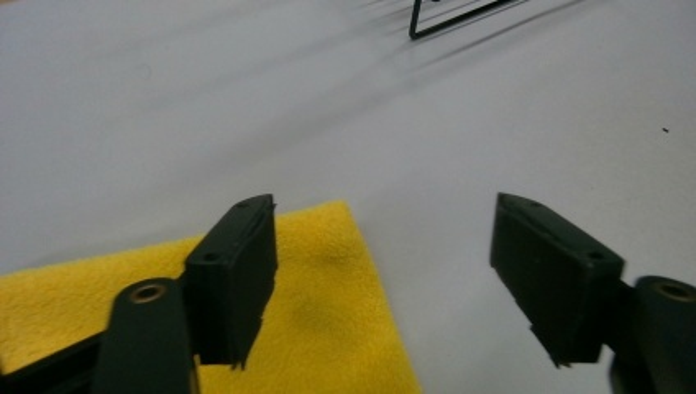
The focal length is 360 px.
1. Depth to pixel (396, 115), please. Use centimeters.
21.5 cm.
2. Estimate how far from the lens the cloth @ (329, 312) is. Use centimeters.
15.4 cm.
3. Which is farther out, pixel (43, 163) or pixel (606, 69)?
Pixel (606, 69).
4. Say how much deeper pixel (506, 171) sits than pixel (270, 224). Use centimeters.
10.3 cm.
5. In this picture, how far from the camera is pixel (110, 347) in centimeters?
5.3 cm.
6. From the cloth @ (329, 312), how far is pixel (606, 69) in centimeters?
24.7 cm.
